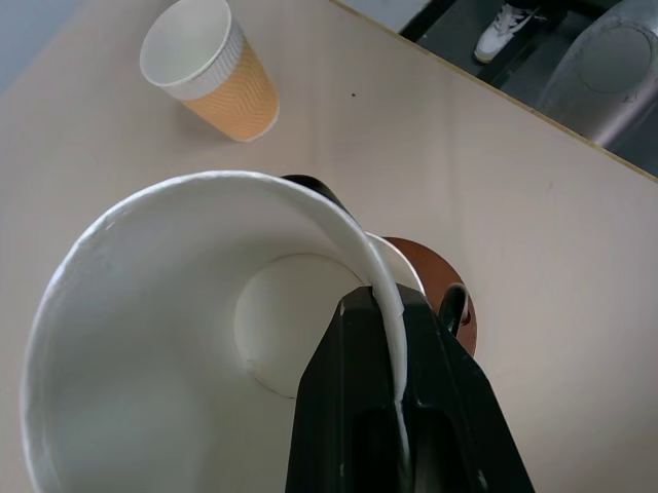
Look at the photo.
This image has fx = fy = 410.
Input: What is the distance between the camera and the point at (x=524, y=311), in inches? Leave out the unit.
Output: 8.7
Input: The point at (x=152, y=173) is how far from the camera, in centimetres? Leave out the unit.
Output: 34.3
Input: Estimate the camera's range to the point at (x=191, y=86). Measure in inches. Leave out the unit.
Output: 10.0
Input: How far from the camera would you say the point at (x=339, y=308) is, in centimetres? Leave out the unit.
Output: 7.3
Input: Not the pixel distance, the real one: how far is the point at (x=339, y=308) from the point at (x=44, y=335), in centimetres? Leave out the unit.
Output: 5.3
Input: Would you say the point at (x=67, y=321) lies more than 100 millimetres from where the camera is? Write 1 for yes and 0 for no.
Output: 0
